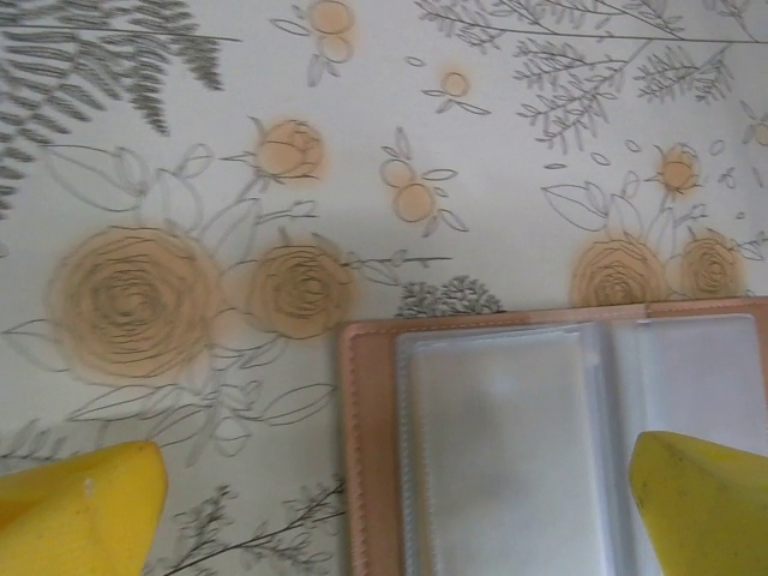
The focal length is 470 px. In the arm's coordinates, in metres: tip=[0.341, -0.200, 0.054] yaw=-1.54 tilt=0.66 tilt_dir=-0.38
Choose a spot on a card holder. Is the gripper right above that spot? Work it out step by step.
Card holder: pixel (370, 456)
Spot straight below the gripper: (359, 435)
Error right in the picture ~ 0.003 m
Error up in the picture ~ -0.005 m
Picture right, in the arm's axes = (cos(yaw), sin(yaw)) = (cos(-1.54), sin(-1.54)) = (0.031, -1.000)
Picture up, in the arm's axes = (-sin(yaw), cos(yaw)) = (1.000, 0.031)
Move = error right * picture right + error up * picture up = 0.003 * (0.031, -1.000) + (-0.005) * (1.000, 0.031) = (-0.005, -0.003) m
New position = tip + move = (0.341, -0.200) + (-0.005, -0.003) = (0.336, -0.203) m
Length of the move = sqrt((-0.005)**2 + (-0.003)**2) = 0.006 m
Lined up (within 0.02 m)? 0.006 < 0.02, so yes
